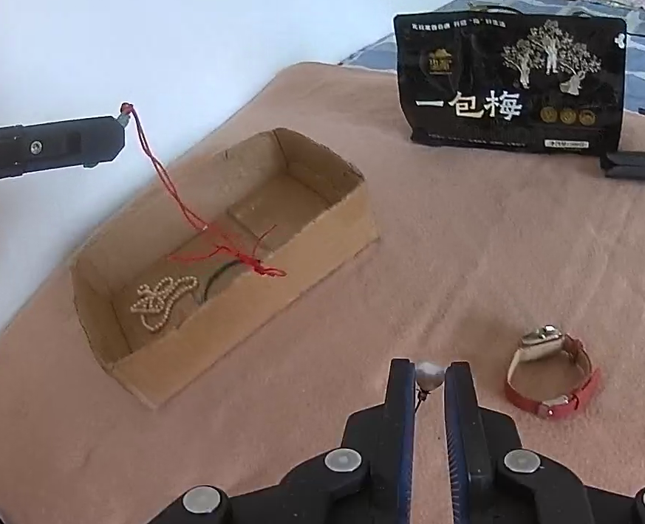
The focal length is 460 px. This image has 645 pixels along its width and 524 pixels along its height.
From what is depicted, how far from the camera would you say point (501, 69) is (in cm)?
39.6

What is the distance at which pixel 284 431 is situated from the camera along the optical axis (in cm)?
29.5

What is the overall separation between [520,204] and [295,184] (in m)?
0.231

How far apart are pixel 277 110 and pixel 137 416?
18.26 inches

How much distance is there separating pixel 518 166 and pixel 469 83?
10.0 centimetres

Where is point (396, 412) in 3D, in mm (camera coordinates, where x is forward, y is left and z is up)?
(94, -15, -33)

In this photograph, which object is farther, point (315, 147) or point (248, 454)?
point (315, 147)

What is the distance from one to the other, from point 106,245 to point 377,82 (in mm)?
427

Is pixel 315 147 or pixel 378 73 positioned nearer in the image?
pixel 315 147

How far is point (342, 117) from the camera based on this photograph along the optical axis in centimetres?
57.4

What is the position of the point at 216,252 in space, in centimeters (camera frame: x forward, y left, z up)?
(44.0, 10.5, 0.9)

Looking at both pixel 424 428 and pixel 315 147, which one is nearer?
pixel 424 428

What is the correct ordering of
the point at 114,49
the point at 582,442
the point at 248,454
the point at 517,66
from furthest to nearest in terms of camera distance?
the point at 114,49 > the point at 517,66 > the point at 248,454 > the point at 582,442

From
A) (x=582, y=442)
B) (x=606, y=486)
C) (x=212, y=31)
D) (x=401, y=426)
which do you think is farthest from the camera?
(x=212, y=31)

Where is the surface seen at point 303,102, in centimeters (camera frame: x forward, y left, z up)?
(63.6, 3.4, 23.1)

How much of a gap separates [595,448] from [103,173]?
0.610m

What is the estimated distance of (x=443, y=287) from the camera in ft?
1.121

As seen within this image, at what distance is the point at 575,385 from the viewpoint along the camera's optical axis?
253mm

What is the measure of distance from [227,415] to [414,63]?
1.226 feet

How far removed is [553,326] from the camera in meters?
0.287

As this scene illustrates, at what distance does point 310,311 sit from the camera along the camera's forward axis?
0.363 metres

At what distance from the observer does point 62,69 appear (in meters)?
0.460

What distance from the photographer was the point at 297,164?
0.474m
